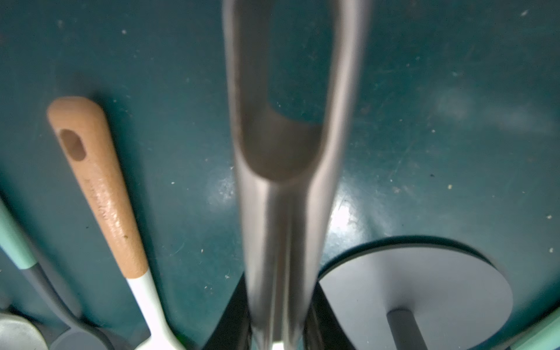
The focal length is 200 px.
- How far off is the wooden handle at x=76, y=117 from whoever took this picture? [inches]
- Somewhere near 4 in.
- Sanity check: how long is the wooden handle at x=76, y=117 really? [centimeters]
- around 12 cm
